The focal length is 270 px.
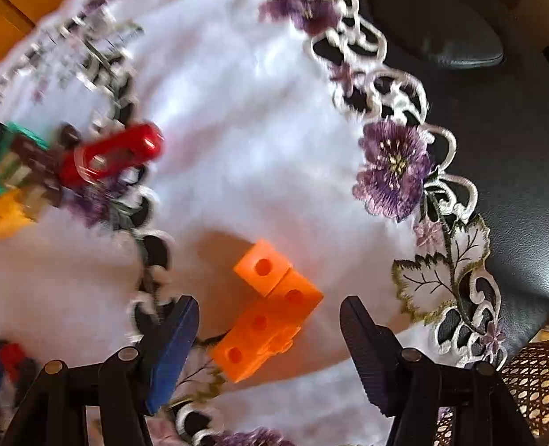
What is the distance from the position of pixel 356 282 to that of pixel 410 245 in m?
0.037

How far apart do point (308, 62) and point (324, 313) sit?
0.489 feet

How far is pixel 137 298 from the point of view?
138 millimetres

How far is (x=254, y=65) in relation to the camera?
0.495 ft

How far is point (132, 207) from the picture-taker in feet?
0.473

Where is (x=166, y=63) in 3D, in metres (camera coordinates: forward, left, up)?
(0.154, 0.074, 0.110)

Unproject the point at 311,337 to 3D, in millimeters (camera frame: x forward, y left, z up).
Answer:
(131, -19, -59)

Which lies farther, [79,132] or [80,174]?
[79,132]

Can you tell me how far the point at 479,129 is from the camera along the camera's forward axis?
142mm

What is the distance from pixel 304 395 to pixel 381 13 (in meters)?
0.269

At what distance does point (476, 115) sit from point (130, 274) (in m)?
0.253

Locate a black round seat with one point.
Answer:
[518, 140]

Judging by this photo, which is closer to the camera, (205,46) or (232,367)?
(232,367)

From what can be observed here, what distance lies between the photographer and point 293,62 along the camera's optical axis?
0.493 ft

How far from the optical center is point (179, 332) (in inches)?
3.46

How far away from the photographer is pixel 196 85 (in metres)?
0.151

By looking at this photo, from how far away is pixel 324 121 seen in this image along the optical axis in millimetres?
145
